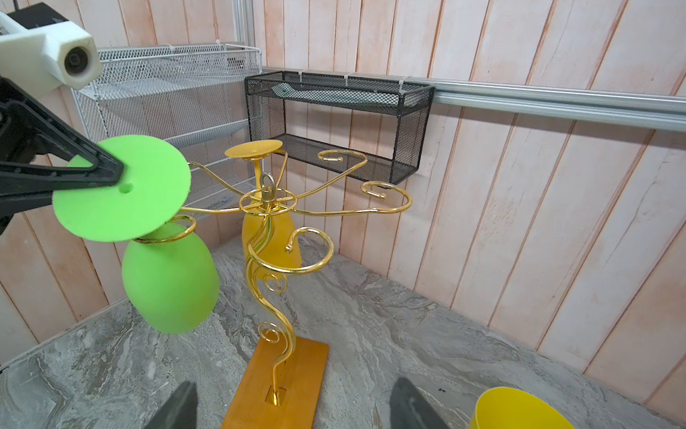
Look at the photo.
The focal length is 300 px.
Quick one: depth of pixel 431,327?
602 mm.
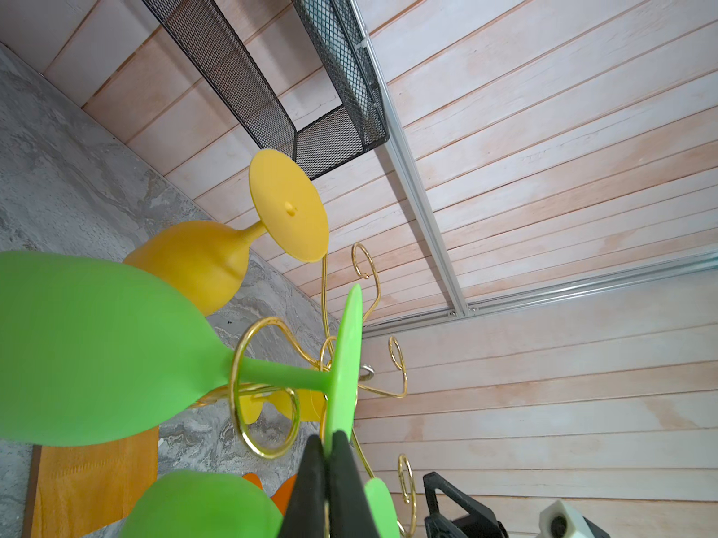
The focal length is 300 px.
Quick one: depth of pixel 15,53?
330 mm.
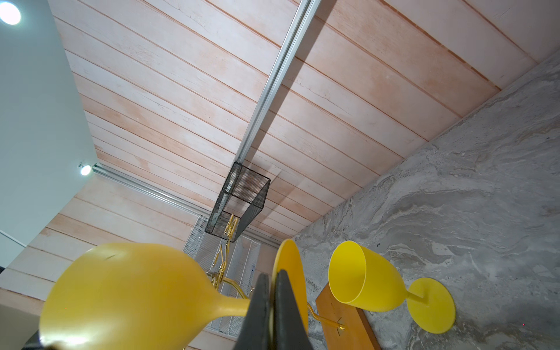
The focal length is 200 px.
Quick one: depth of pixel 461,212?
335 mm.
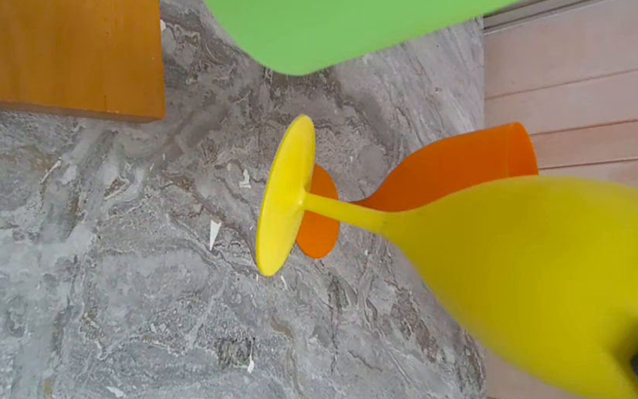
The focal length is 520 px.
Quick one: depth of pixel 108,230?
278 mm.
